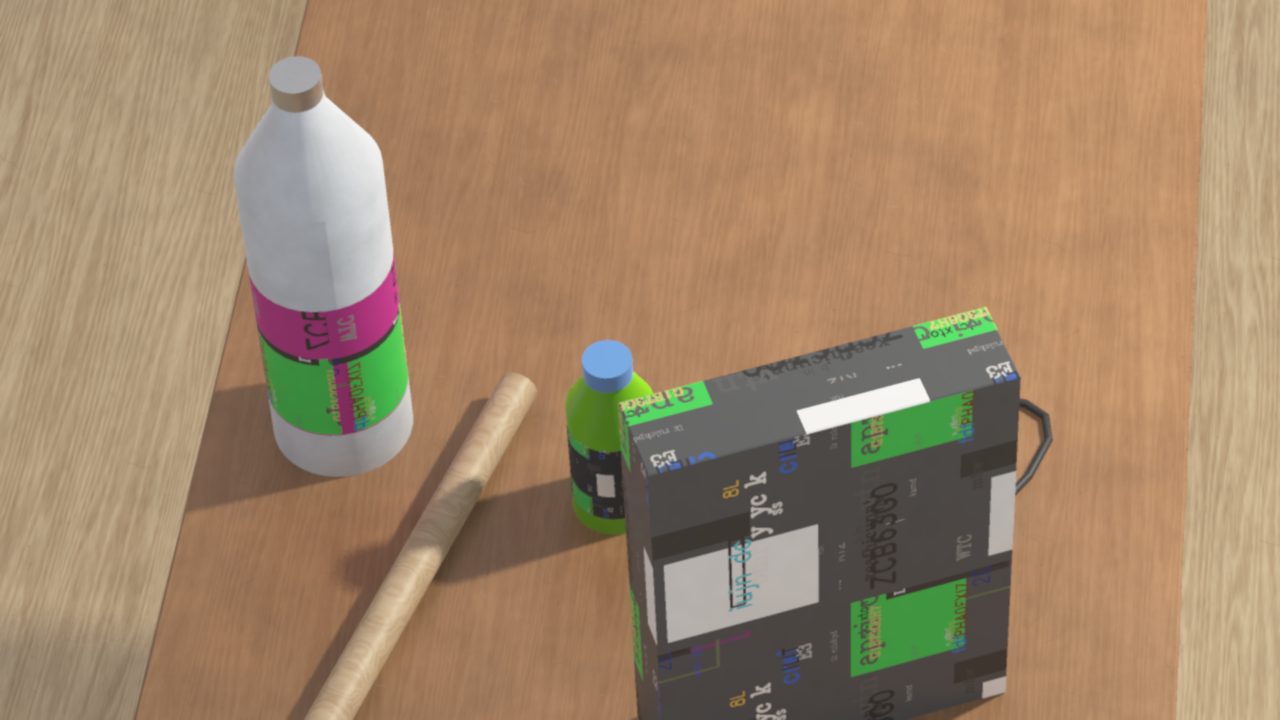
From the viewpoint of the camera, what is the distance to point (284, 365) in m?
2.564

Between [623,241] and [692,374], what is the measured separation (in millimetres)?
124

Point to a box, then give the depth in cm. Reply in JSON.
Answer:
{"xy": [826, 530], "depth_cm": 233.4}

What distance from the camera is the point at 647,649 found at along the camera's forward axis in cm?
240.1

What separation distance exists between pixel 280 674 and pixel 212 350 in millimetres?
1460

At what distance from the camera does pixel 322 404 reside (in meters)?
2.579

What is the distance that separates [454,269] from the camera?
2742 millimetres

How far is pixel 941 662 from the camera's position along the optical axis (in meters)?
2.461

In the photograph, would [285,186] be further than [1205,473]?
No

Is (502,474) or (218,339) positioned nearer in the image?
(502,474)

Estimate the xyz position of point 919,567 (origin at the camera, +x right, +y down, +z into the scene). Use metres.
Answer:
(0.158, 0.117, 2.386)

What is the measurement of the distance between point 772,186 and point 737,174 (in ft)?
0.084

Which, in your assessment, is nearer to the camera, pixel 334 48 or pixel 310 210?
pixel 310 210

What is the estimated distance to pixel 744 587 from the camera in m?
2.350

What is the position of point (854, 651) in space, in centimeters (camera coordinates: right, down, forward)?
(12.3, 16.8, 242.7)

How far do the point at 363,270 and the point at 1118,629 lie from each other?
50.0cm

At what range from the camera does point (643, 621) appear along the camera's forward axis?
2.390 meters

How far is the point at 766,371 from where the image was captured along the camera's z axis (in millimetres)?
2295
